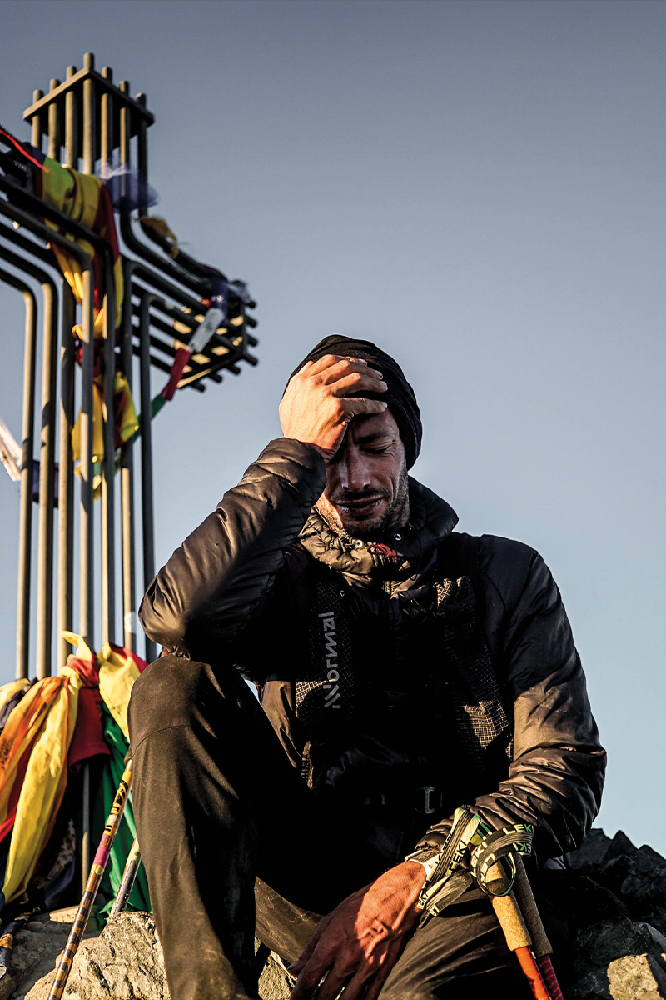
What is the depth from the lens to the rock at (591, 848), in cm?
413.7
